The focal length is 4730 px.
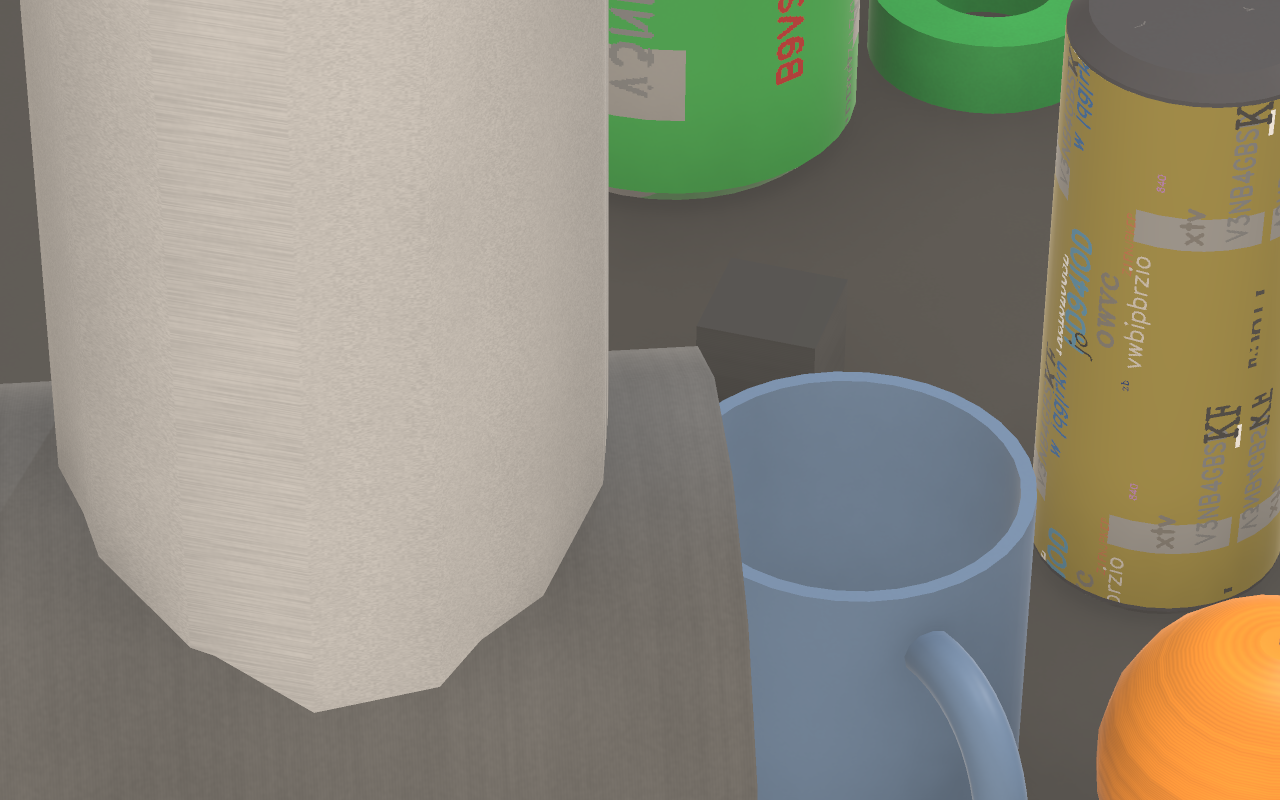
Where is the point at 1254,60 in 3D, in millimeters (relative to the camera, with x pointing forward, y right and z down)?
(903, 117, -65)

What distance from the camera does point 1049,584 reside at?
988mm

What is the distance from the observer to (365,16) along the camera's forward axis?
0.553 metres

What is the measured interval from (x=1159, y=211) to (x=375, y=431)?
357mm

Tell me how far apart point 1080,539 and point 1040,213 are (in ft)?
0.467

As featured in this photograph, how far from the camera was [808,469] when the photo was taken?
0.931 meters

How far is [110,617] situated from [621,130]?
0.483 metres

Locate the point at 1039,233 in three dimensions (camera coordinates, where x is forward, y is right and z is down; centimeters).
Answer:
(108.9, 9.2, -3.8)

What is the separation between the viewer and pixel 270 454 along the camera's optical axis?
1.931 feet

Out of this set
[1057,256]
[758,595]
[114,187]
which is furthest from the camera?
[1057,256]

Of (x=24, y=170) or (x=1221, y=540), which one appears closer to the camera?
(x=1221, y=540)

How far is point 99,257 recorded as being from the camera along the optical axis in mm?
585

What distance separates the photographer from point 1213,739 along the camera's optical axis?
86.9 centimetres

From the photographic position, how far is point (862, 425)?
0.925 metres

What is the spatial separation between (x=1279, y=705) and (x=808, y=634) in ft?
0.287

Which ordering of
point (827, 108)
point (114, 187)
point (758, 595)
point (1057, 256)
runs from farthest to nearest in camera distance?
point (827, 108) → point (1057, 256) → point (758, 595) → point (114, 187)

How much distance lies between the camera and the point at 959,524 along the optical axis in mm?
928

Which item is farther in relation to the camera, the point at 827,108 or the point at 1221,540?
the point at 827,108

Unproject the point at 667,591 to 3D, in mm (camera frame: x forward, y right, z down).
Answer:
(617, 4, 25)

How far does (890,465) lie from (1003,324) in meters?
0.138

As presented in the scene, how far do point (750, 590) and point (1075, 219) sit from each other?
11.4 centimetres

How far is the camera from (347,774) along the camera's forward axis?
0.611 meters
